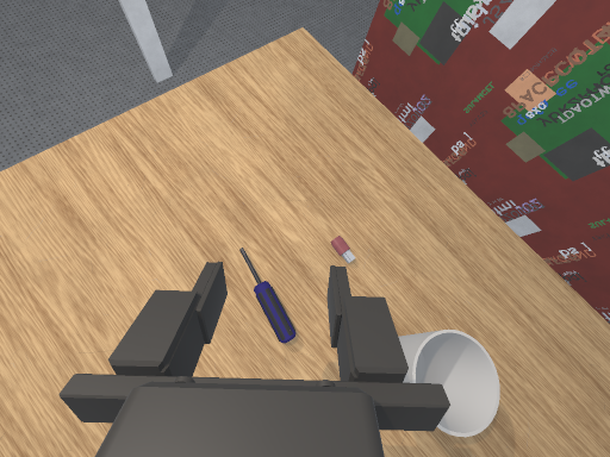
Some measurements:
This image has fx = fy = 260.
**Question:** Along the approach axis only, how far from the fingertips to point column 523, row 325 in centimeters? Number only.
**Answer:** 16.8

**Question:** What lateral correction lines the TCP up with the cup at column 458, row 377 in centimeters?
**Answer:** 18.0 right

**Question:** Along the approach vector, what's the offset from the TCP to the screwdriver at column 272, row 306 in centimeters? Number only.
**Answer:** 13.3

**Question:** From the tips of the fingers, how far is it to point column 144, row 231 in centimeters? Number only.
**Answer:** 29.7

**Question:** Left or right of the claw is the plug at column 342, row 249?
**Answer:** right

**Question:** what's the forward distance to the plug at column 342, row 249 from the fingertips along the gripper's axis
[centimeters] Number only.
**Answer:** 20.5

